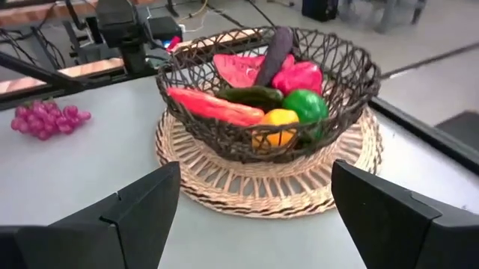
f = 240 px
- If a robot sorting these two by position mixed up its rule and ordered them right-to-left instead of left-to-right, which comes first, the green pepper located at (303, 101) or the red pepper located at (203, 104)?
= the green pepper
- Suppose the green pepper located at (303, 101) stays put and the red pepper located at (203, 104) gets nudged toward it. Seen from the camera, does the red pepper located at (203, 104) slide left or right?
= right
